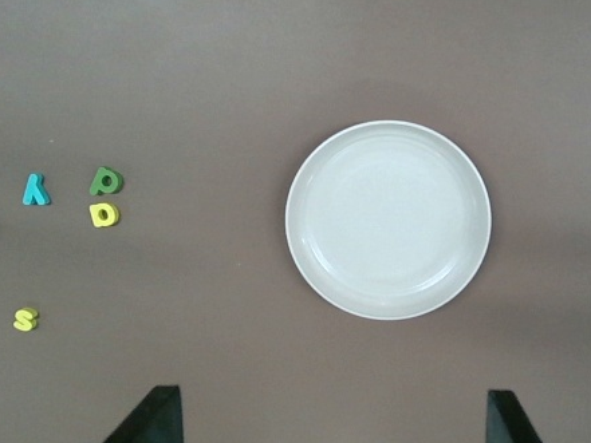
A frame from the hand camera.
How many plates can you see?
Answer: One
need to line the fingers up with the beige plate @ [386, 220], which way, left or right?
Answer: right
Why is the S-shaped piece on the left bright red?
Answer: The S-shaped piece is actually yellow, not red.
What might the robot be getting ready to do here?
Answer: Possibly moving letters onto the plate
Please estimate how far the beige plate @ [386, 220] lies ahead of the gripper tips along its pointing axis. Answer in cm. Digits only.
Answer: 36.2
